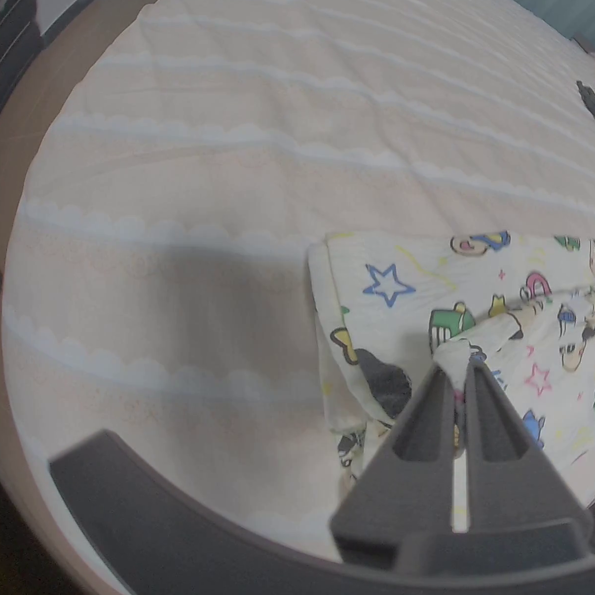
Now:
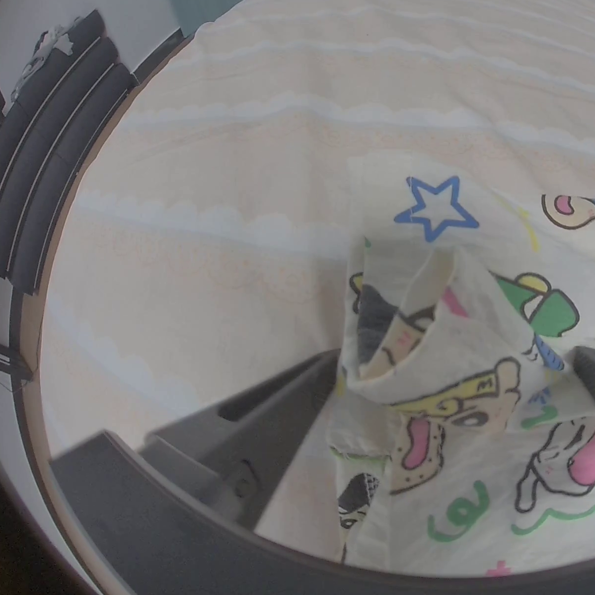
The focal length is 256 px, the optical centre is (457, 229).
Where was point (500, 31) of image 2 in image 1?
[420, 72]
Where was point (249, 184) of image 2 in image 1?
[232, 206]
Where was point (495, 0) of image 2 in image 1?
[420, 33]
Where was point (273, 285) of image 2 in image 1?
[269, 284]
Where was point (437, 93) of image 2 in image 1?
[370, 136]
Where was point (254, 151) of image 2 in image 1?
[229, 177]
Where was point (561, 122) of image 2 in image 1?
[457, 162]
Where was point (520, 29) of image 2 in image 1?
[437, 70]
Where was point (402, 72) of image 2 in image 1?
[343, 113]
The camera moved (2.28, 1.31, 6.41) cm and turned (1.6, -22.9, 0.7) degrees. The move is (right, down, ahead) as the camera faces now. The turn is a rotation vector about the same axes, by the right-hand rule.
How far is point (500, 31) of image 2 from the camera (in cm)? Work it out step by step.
Match in image 1: (420, 72)
Lens distortion: too large to triangulate
Depth ≈ 20.3 cm
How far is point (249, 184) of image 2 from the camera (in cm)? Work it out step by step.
Match in image 1: (232, 206)
Lens distortion: too large to triangulate
Depth ≈ 10.0 cm
